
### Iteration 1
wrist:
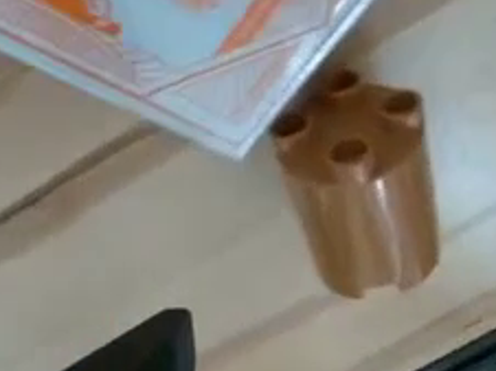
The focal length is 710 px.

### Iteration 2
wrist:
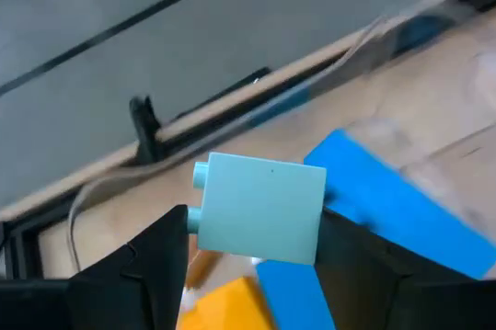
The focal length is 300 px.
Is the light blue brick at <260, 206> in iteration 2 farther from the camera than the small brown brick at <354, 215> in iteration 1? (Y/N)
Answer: N
